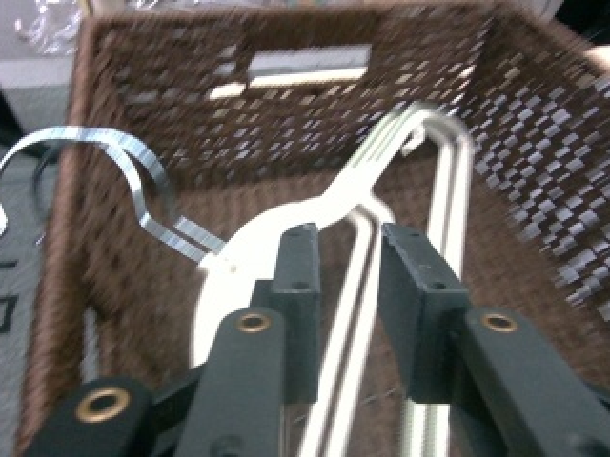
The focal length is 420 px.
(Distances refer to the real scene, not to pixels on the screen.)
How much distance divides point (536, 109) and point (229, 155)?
206 mm

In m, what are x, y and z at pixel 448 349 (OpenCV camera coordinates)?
(0.028, 0.023, 0.078)

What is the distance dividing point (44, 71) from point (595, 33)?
1.982m

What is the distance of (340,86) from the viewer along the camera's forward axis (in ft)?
0.928

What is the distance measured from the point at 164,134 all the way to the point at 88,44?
0.241 ft

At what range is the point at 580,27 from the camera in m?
1.338

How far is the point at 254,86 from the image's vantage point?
26.6 cm

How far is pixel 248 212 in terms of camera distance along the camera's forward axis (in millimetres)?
286

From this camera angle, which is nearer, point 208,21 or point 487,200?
point 208,21

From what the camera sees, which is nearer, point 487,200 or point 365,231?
point 365,231

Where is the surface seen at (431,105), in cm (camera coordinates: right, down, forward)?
(9.7, -9.4, 31.2)

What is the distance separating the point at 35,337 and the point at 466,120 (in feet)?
1.025

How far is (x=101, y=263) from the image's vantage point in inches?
6.38

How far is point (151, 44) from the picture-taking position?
229 millimetres

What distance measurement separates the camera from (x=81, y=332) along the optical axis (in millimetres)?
129

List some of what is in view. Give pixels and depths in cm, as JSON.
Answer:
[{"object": "hook", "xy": [105, 136], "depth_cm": 18.8}]

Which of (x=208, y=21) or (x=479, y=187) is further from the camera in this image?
(x=479, y=187)

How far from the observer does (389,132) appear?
0.287m
